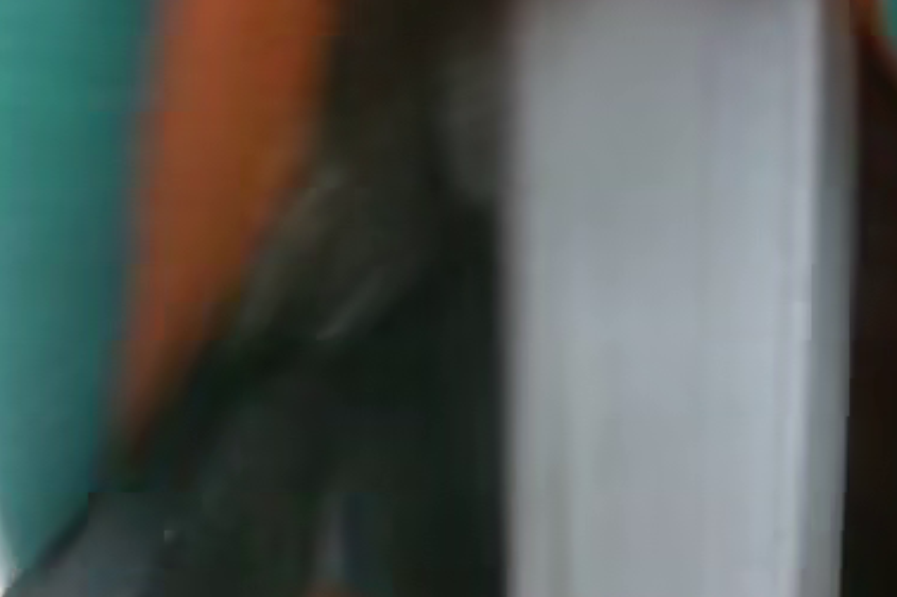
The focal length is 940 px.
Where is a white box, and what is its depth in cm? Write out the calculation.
Location: (662, 374)
Edges: (508, 390), (846, 393)
Span in pixels = sqrt((846 - 508)^2 + (393 - 390)^2) = 338 px
Actual span ≈ 3.0 cm
Depth = focal length * actual span / span in pixels = 940 * 3.0 / 338 = 8.3 cm
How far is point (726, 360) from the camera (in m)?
0.08
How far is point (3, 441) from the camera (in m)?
0.07
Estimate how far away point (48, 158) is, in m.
0.06
